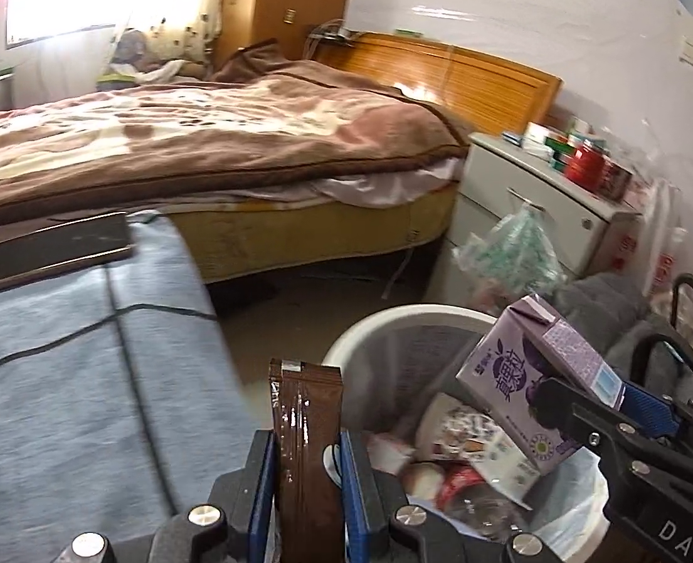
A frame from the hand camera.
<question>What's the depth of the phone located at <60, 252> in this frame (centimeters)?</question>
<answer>Roughly 29.2 cm.</answer>
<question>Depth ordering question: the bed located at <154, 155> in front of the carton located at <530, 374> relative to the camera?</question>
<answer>no</answer>
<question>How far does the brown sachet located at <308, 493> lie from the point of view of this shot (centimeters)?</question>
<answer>Around 9.5 cm.</answer>
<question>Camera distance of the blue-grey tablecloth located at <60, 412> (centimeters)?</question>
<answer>The blue-grey tablecloth located at <60, 412> sits about 17.4 cm away.</answer>
